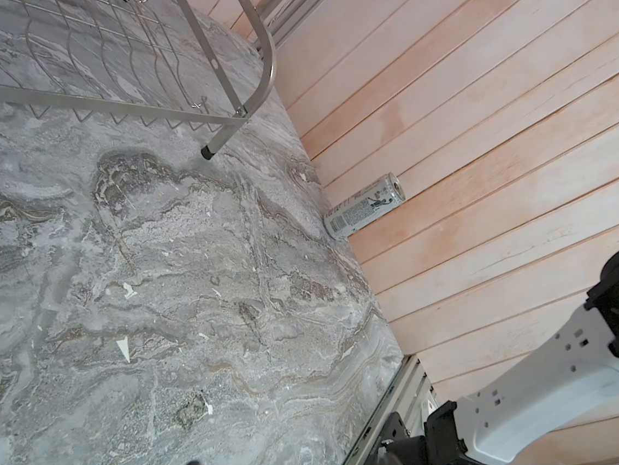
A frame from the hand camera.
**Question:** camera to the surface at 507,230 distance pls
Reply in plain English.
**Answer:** In this image, the depth of the surface at 507,230 is roughly 71.7 cm.

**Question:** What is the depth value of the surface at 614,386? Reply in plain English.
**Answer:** The z-distance from the camera to the surface at 614,386 is 32.4 cm.

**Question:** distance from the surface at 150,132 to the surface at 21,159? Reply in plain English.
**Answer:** From the surface at 150,132 to the surface at 21,159 it is 15.5 cm.

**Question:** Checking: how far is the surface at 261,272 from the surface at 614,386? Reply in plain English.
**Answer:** The distance of the surface at 261,272 from the surface at 614,386 is about 37.4 cm.

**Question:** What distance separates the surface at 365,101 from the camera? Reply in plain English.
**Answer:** From the viewpoint of this photo, the surface at 365,101 is 80.8 cm away.

